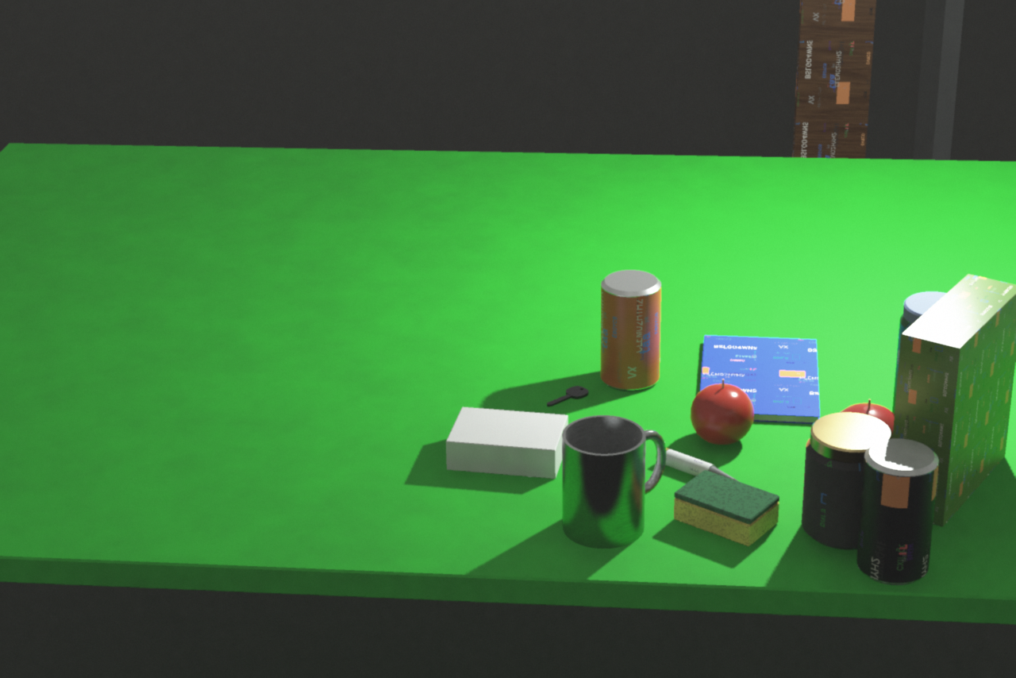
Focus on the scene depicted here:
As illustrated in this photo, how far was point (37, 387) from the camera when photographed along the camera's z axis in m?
2.11

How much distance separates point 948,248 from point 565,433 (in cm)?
84.5

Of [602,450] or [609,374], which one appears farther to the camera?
[609,374]

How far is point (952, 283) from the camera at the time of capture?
2.32 metres

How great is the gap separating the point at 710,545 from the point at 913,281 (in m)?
0.68

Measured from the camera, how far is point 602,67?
18.198ft

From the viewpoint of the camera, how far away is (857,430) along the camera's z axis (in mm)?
1763

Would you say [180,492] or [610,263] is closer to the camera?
[180,492]

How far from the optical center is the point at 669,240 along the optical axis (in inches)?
96.98

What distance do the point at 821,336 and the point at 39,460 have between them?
2.949ft

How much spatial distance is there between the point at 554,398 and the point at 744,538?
35.6 cm

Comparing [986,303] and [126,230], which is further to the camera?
[126,230]

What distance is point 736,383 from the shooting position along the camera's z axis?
2.07 meters

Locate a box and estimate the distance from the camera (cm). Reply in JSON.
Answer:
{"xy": [506, 442], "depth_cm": 191.0}

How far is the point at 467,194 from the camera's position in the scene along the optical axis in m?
2.62

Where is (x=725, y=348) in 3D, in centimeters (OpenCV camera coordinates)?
(25.0, 1.1, 214.8)

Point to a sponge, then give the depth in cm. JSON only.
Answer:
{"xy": [726, 507], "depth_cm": 179.3}

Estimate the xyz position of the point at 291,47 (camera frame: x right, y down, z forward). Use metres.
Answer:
(-0.667, -0.900, 5.782)

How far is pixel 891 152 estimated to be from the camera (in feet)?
15.93
